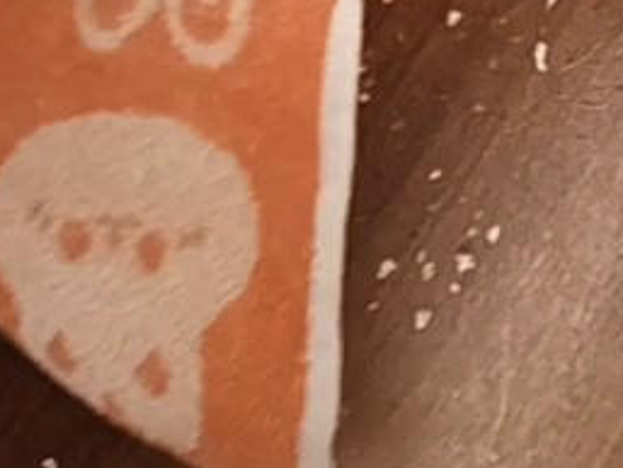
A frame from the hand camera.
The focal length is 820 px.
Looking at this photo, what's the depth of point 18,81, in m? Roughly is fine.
0.15
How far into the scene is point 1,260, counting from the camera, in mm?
140
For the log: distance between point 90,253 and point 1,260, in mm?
17
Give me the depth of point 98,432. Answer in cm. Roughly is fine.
17
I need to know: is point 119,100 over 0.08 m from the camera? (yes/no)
Yes.
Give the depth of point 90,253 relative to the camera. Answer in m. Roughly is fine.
0.14
